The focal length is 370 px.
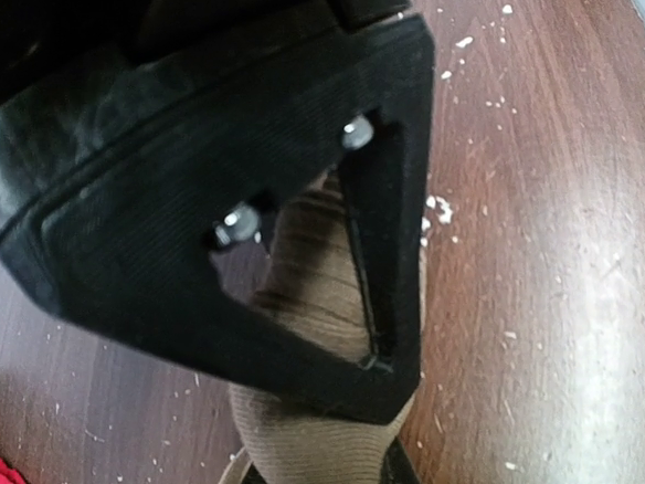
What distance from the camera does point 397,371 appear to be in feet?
0.23

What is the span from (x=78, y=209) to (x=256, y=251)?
0.371 feet

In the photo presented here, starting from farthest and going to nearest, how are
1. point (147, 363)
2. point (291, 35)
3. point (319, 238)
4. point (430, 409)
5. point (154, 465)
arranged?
point (147, 363), point (154, 465), point (430, 409), point (319, 238), point (291, 35)

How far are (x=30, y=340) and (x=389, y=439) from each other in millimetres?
248

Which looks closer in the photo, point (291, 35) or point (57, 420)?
point (291, 35)

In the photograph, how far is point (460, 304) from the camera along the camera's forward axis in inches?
3.98

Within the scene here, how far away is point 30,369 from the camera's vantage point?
0.18 meters

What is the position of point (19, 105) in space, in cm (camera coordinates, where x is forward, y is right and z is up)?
(2.2, -2.5, 1.1)

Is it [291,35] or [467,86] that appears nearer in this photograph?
[291,35]

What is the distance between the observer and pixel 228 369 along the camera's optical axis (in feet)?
0.14

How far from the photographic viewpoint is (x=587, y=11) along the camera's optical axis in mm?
118

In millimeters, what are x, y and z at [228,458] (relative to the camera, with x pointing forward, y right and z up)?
(111, -33, -74)

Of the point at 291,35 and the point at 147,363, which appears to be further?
the point at 147,363

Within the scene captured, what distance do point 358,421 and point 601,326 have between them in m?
0.07

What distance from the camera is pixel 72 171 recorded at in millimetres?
25

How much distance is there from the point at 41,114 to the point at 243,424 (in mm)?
69

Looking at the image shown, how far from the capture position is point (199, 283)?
0.119 ft

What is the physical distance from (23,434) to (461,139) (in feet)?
0.98

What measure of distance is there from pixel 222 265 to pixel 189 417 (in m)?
0.06

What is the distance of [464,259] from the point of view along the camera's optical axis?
0.11 meters

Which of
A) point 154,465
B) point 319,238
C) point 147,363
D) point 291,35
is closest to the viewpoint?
point 291,35

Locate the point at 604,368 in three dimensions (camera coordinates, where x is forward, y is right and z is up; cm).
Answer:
(7.6, 7.6, -3.3)

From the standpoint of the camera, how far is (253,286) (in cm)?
13.3
